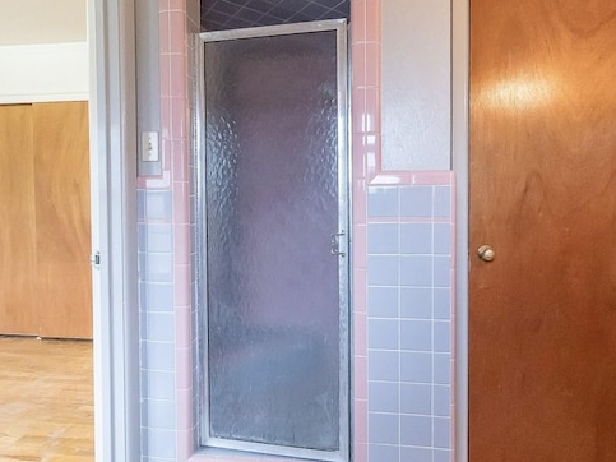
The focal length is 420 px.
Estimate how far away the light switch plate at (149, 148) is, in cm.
150.6
